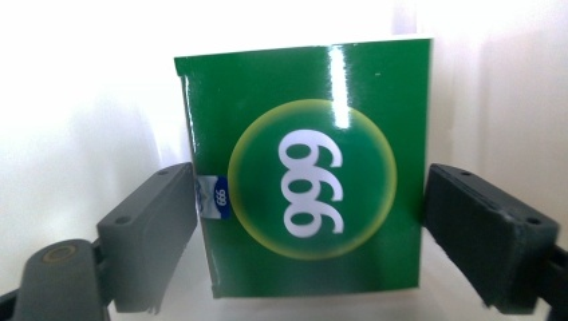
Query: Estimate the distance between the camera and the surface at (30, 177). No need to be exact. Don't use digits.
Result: one hundred eighty-six millimetres
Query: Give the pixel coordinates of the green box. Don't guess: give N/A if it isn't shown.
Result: (308, 181)
